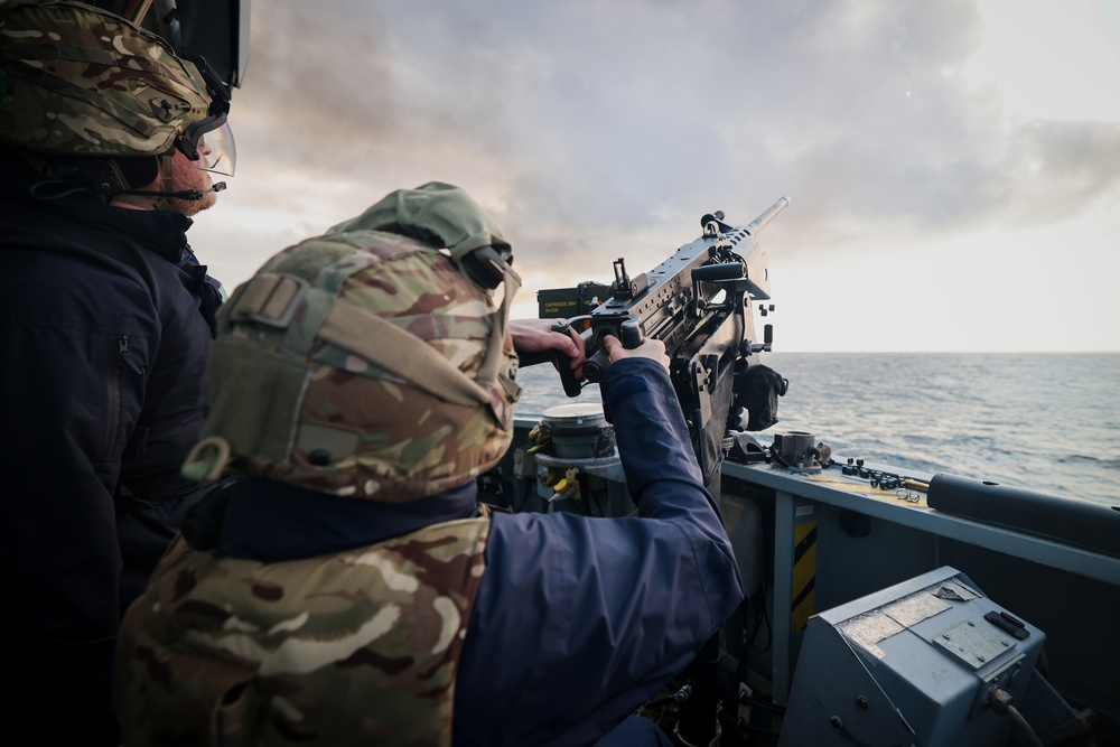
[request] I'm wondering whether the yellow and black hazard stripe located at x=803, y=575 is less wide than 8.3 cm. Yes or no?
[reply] Yes
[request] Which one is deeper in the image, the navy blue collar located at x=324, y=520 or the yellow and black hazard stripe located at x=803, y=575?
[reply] The yellow and black hazard stripe is further away.
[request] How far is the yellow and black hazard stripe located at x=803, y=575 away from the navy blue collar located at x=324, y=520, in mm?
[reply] Close to 1299 mm.
